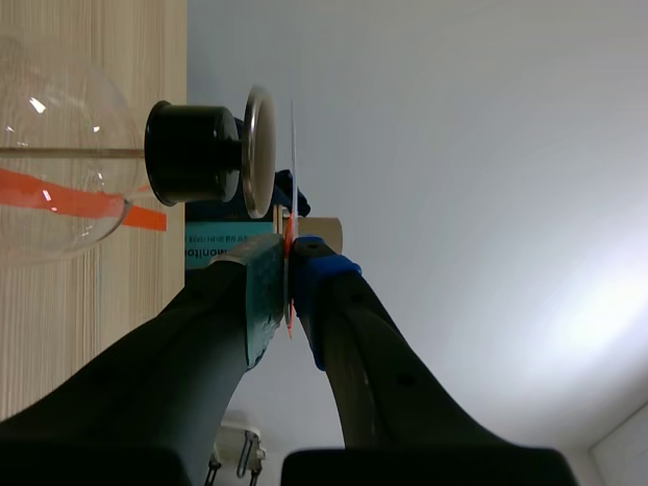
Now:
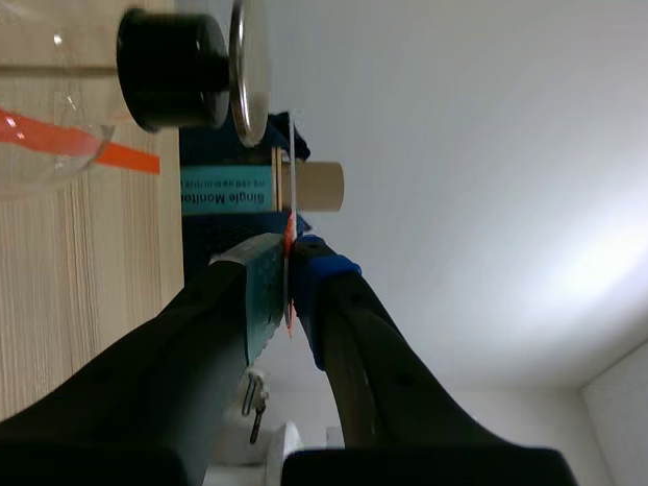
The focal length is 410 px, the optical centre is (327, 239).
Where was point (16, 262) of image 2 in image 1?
[27, 318]
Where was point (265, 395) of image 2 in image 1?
[261, 455]
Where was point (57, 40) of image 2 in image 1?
[96, 129]
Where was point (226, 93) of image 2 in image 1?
[236, 171]
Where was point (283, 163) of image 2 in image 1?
[284, 218]
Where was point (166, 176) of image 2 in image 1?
[171, 232]
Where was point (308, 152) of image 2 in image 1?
[308, 208]
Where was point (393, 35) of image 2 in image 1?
[388, 99]
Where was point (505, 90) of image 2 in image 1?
[496, 148]
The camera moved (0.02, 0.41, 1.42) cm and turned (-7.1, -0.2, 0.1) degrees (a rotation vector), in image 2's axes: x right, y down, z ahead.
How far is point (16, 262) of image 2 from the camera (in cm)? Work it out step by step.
Match in image 1: (27, 318)
Lens distortion: small
Corrected for the turn = (27, 318) rotated by (7.1, 0.2, -0.1) degrees = (34, 267)
Shift in x = 34 - 16 = 18 px
Pixels from centre = 34 - 327 = -293 px
Depth = (focal length * move right - pixels from centre * move ahead) / shift = (410 * 0.02 - (-293) * 1.42) / 18 = (8.2 - (-416.06)) / 18 = 424.26 / 18 = 23.6 cm
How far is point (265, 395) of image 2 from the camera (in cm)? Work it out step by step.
Match in image 1: (261, 455)
Lens distortion: small
Corrected for the turn = (261, 455) rotated by (7.1, 0.2, -0.1) degrees = (266, 394)
Shift in x = 266 - 265 = 1 px, too small to triangulate
Estimated depth ~ 227.7 cm
